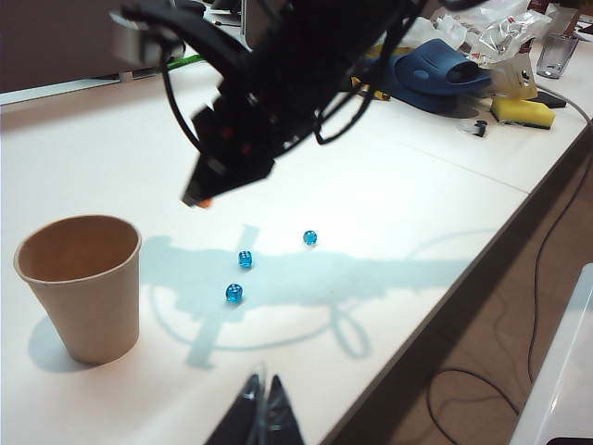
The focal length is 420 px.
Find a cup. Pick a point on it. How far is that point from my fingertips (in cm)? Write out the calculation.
Where the fingertips would meet: pixel (263, 392), depth ~ 9.5 cm
Cup: pixel (77, 263), depth ~ 31.6 cm
Forward = object depth - fingertip depth = 31.6 - 9.5 = 22.1 cm
Right of the fingertips ~ -16.0 cm
Down from the fingertips ~ -0.8 cm
Distance = sqrt(forward**2 + right**2 + down**2) = sqrt(22.1**2 + (-16.0)**2 + (-0.8)**2) = 27.3 cm
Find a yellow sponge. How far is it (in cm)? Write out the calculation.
Location: (528, 113)
Edge pixels: (520, 123), (525, 100)
Size in the image = sqrt((525 - 520)**2 + (123 - 100)**2) = 24 px
Actual size ~ 5.0 cm
Distance from the camera = focal length * actual size / size in the image = 420 * 5.0 / 24 = 87.5 cm
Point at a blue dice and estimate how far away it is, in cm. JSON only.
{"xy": [233, 291], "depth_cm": 37.8}
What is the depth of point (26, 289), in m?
0.368
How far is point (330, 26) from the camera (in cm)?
23.4
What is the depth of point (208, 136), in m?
0.268
